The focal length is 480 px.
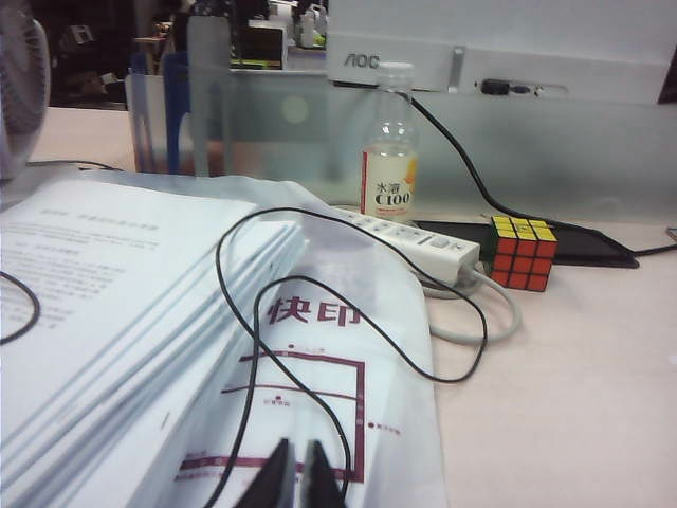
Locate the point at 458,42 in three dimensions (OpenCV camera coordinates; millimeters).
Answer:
(173, -331, 752)

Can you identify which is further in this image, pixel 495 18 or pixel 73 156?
pixel 73 156

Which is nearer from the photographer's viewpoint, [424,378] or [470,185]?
[424,378]

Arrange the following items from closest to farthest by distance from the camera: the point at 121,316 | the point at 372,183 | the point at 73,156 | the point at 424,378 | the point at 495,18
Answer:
the point at 121,316 → the point at 424,378 → the point at 372,183 → the point at 495,18 → the point at 73,156

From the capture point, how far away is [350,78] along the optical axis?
0.820 m

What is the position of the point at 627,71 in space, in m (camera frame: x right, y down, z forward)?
(0.422, -0.277, 0.725)

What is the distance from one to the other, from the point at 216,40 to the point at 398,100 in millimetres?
202

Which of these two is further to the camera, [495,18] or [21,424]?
[495,18]

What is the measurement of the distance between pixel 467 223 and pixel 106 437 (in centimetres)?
52.7

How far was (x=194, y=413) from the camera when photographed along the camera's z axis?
9.84 inches

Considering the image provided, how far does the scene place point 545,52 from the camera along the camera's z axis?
2.396ft

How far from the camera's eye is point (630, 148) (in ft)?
2.136

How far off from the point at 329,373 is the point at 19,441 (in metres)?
0.174

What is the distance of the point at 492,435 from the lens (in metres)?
0.320

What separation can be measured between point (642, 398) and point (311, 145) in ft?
1.517

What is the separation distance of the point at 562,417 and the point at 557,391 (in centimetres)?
2.8

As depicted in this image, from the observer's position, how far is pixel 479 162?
0.662 m

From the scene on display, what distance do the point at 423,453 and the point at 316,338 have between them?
108 millimetres

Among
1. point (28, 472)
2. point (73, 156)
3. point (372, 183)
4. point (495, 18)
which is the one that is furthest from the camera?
point (73, 156)

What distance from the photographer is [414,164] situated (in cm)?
55.6

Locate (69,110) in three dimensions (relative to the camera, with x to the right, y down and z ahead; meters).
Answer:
(-0.665, -0.346, 1.153)

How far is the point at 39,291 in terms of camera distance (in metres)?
0.298

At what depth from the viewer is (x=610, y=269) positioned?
1.806ft
